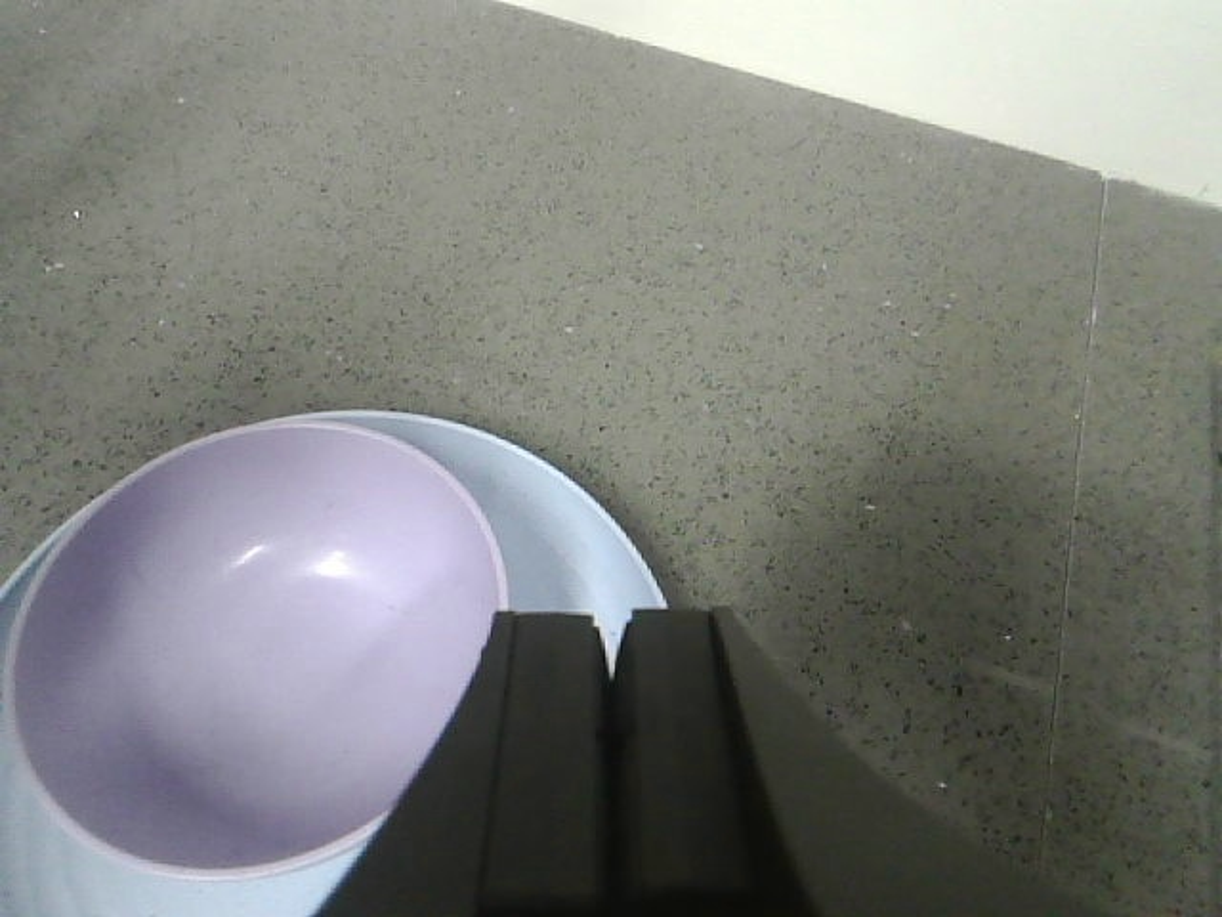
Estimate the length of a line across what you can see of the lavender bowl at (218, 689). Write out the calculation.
True size ~ 13.1 cm
Endpoints: (127, 857), (361, 429)
Size in the image = sqrt((361 - 127)**2 + (857 - 429)**2) = 488 px
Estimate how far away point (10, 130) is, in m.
0.466
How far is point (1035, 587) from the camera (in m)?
0.360
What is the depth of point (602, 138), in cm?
49.4
